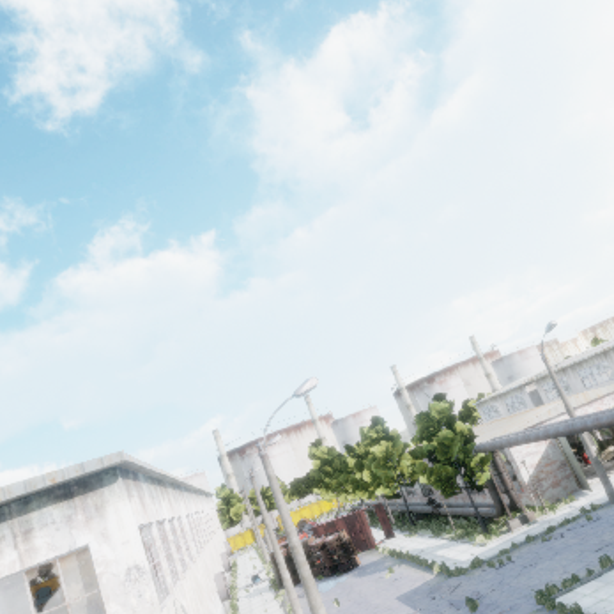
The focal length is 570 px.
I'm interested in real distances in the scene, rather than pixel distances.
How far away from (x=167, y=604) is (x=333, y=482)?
46735mm

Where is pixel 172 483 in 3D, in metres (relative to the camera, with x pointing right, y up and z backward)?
(-7.77, -10.41, -33.05)

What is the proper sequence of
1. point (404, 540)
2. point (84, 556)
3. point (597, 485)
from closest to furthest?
point (597, 485) → point (404, 540) → point (84, 556)

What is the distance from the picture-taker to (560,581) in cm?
2243

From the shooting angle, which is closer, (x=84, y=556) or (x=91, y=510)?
(x=91, y=510)

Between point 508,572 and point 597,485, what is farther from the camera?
point 597,485

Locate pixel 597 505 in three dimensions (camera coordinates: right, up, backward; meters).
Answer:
(16.21, -11.15, -30.98)

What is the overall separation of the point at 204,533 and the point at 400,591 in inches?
801

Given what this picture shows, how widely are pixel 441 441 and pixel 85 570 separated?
23.1 m

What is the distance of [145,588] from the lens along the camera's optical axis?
16.5 metres

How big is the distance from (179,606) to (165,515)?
4.97 meters

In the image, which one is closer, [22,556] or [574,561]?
[22,556]

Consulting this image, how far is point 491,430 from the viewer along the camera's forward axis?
45.1 m

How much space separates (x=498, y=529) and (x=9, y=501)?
28174 millimetres

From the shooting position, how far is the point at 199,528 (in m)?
41.8

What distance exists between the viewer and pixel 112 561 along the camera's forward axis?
16645 millimetres

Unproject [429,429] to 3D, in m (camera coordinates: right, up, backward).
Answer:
(7.97, -8.04, -36.42)

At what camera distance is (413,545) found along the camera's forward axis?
41.3 m

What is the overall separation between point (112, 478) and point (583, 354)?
63500 mm

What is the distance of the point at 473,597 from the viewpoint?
24.8m

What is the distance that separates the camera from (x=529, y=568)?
2545cm

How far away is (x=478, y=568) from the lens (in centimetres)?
2874

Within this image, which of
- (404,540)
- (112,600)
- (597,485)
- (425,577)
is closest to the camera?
(112,600)
